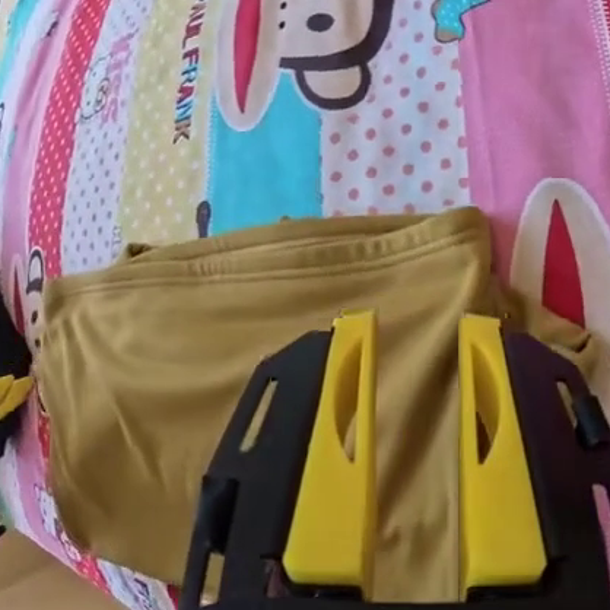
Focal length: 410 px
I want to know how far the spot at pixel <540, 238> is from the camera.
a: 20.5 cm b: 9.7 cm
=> a
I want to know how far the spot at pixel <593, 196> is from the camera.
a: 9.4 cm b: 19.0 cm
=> b
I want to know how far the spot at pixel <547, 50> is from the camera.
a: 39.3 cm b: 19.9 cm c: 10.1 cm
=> b
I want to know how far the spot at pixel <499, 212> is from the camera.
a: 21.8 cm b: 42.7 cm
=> a
